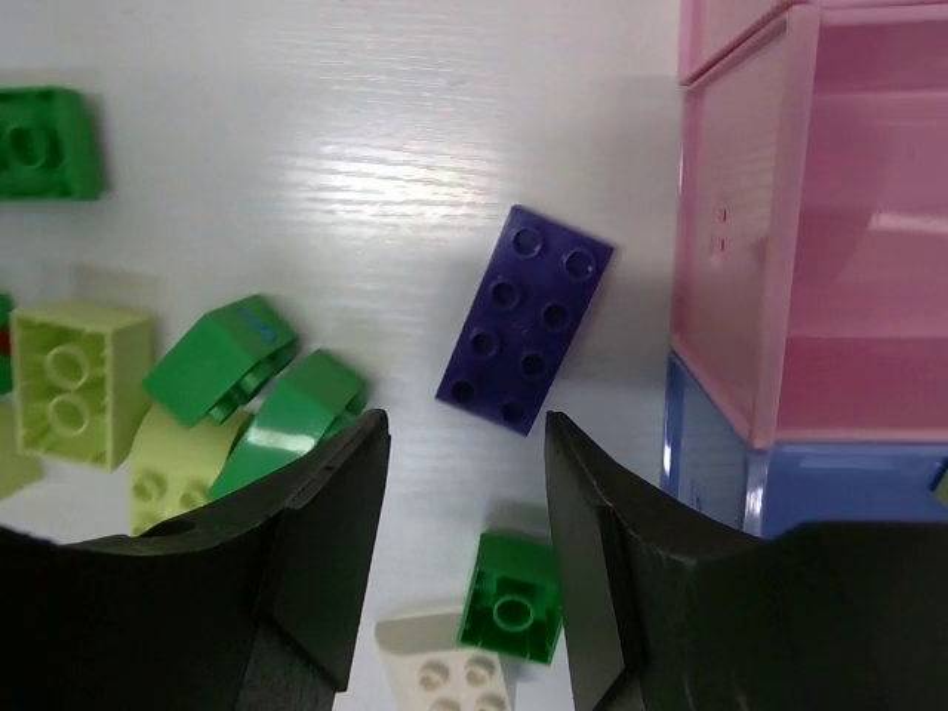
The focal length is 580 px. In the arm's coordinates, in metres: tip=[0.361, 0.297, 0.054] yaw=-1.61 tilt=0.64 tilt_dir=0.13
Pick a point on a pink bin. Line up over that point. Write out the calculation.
Pink bin: pixel (810, 317)
Going straight down, the gripper lands at: (480, 391)
Error right in the picture ≈ 0.096 m
Error up in the picture ≈ 0.024 m
Picture right, in the arm's axes = (cos(yaw), sin(yaw)) = (cos(-1.61), sin(-1.61)) = (-0.039, -0.999)
Picture up, in the arm's axes = (-sin(yaw), cos(yaw)) = (0.999, -0.039)
Move = error right * picture right + error up * picture up = 0.096 * (-0.039, -0.999) + 0.024 * (0.999, -0.039) = (0.020, -0.097) m
Goal = tip + move = (0.361, 0.297) + (0.020, -0.097) = (0.381, 0.200) m
Distance to move = sqrt(0.020^2 + (-0.097)^2) = 0.099 m
Lined up already (within 0.02 m)? 0.099 >= 0.02, so no
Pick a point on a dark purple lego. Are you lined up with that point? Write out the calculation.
Dark purple lego: pixel (544, 270)
Going straight down, the gripper lands at: (480, 391)
Error right in the picture ≈ 0.019 m
Error up in the picture ≈ 0.037 m
Picture right, in the arm's axes = (cos(yaw), sin(yaw)) = (cos(-1.61), sin(-1.61)) = (-0.039, -0.999)
Picture up, in the arm's axes = (-sin(yaw), cos(yaw)) = (0.999, -0.039)
Move = error right * picture right + error up * picture up = 0.019 * (-0.039, -0.999) + 0.037 * (0.999, -0.039) = (0.036, -0.020) m
Goal = tip + move = (0.361, 0.297) + (0.036, -0.020) = (0.397, 0.277) m
Distance to move = sqrt(0.036^2 + (-0.020)^2) = 0.041 m
Lined up (within 0.02 m)? 0.041 >= 0.02, so no
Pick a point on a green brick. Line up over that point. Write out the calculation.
Green brick: pixel (511, 613)
Going straight down, the gripper lands at: (480, 391)
Error right in the picture ≈ 0.012 m
Error up in the picture ≈ -0.072 m
Picture right, in the arm's axes = (cos(yaw), sin(yaw)) = (cos(-1.61), sin(-1.61)) = (-0.039, -0.999)
Picture up, in the arm's axes = (-sin(yaw), cos(yaw)) = (0.999, -0.039)
Move = error right * picture right + error up * picture up = 0.012 * (-0.039, -0.999) + (-0.072) * (0.999, -0.039) = (-0.072, -0.009) m
Goal = tip + move = (0.361, 0.297) + (-0.072, -0.009) = (0.289, 0.288) m
Distance to move = sqrt((-0.072)^2 + (-0.009)^2) = 0.073 m
Lined up already (within 0.02 m)? 0.073 >= 0.02, so no
